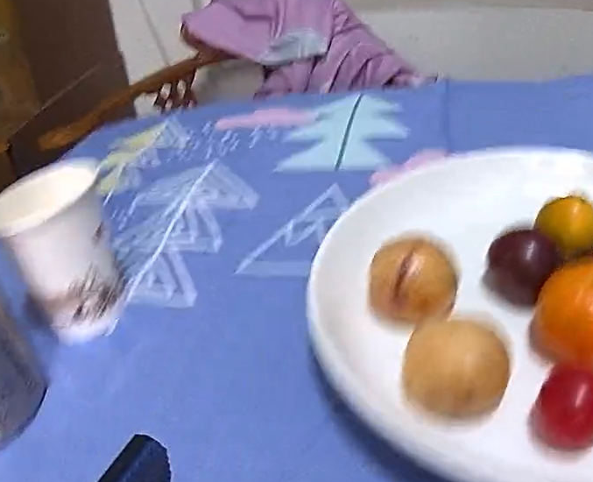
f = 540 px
Prompt: Quick one: depth of the point at (205, 161)? [mm] Number only.
Response: 464

Prompt: Quick one: depth of the point at (471, 244)? [mm] Number only.
Response: 301

Prompt: Quick one: depth of the point at (240, 42)? [mm] Number only.
Response: 1048

Prompt: Quick one: depth of the point at (141, 159)? [mm] Number only.
Response: 488

Prompt: Quick one: depth of the point at (413, 48)? [mm] Number only.
Response: 1281

Prompt: Quick one: depth of the point at (352, 143)? [mm] Number only.
Response: 442

